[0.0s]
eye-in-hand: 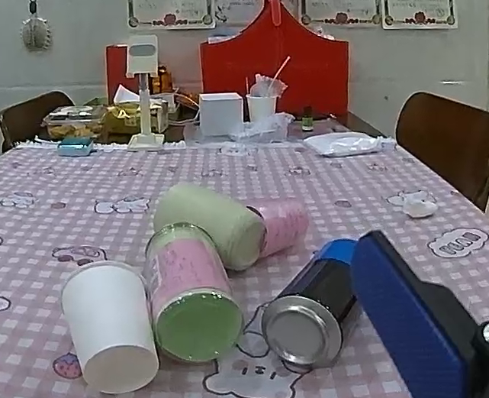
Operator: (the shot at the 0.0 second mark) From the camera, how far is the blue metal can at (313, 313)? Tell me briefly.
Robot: Close to 13in.
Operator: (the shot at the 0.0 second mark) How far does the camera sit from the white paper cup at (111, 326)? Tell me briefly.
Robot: The white paper cup at (111, 326) sits about 12in away.
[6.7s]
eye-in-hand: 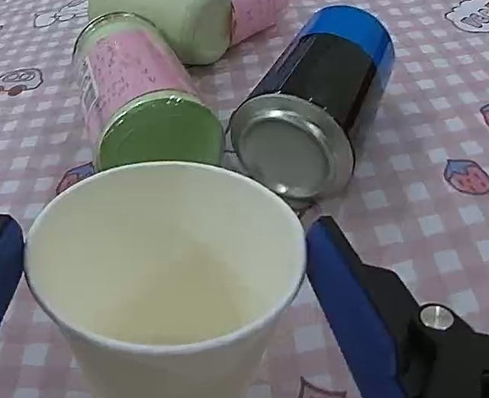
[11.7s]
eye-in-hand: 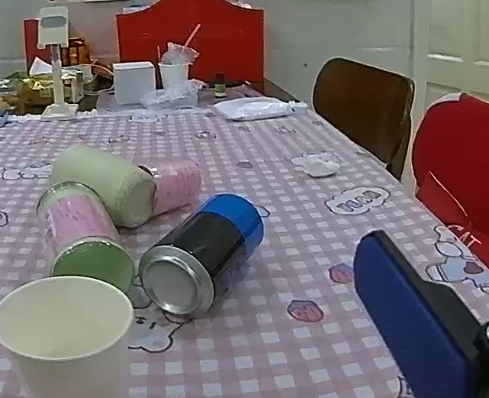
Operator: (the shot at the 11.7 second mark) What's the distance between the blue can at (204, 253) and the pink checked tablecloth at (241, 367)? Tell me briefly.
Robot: About 3in apart.
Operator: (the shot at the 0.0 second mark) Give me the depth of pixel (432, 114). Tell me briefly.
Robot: Somewhere near 41in.
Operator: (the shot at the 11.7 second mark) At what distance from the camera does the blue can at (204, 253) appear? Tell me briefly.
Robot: Depth: 14in.
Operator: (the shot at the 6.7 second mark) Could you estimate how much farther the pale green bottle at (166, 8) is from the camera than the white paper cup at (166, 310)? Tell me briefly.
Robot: About 6in.
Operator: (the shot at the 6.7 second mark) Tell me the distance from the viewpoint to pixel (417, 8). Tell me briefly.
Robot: That's 16in.
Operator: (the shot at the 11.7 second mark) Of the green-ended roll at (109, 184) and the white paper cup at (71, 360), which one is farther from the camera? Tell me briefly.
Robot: It would be the green-ended roll.
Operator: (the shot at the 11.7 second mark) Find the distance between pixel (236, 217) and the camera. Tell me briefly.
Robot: I'd say 15in.
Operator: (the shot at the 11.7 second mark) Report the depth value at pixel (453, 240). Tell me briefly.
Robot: Looks like 18in.
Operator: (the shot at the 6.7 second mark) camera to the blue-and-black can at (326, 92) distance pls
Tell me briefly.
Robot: Depth: 8in.
